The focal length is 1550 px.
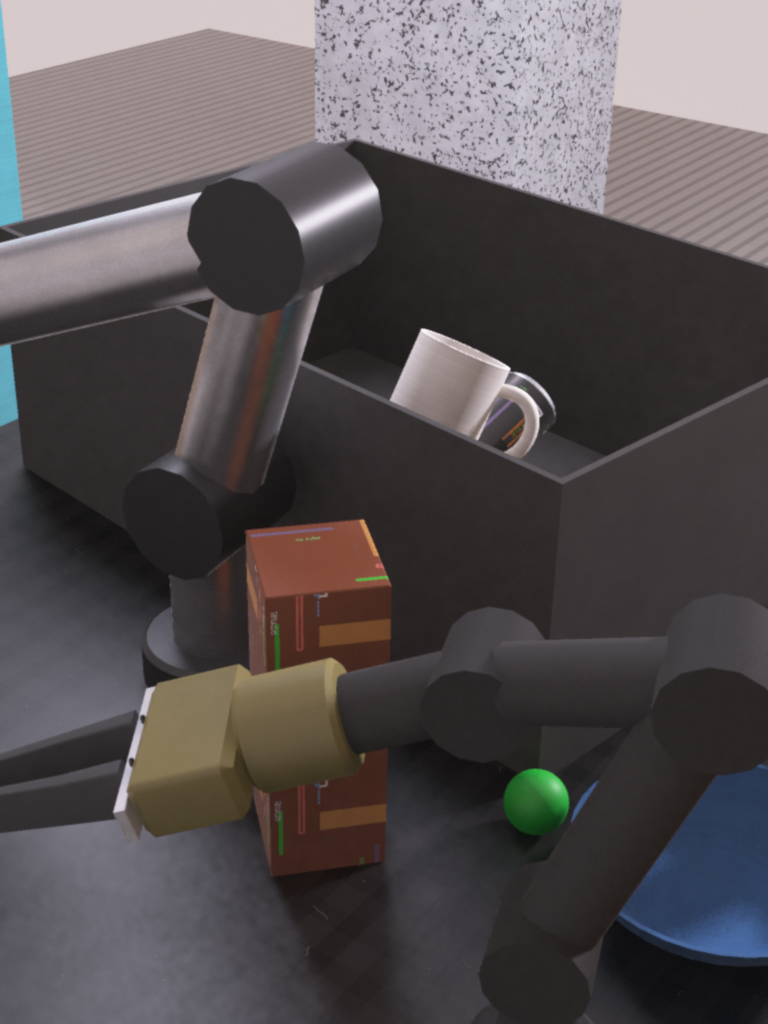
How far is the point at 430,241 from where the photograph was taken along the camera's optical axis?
1472 millimetres

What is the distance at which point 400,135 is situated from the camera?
3.468 metres

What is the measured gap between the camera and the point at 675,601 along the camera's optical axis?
40.88 inches

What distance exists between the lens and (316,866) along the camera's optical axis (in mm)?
921

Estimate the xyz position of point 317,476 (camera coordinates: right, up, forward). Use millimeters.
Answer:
(-45, 24, 1058)

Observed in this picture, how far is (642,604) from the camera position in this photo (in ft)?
3.306

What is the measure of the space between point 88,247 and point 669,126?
522.3 cm

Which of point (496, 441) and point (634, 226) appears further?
point (634, 226)

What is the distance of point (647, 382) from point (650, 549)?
1.236 ft

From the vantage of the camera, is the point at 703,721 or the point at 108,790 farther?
the point at 108,790

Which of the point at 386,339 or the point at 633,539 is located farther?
the point at 386,339

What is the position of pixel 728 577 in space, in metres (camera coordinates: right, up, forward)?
(0.241, -0.046, 1.080)

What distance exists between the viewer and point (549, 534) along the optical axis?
2.990ft

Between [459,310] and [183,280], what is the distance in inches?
23.82

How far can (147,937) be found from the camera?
0.874m

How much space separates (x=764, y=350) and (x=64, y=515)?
23.19 inches

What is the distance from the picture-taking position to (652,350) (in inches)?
51.96

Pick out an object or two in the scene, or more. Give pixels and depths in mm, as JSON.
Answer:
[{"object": "box", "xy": [304, 622], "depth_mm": 835}]
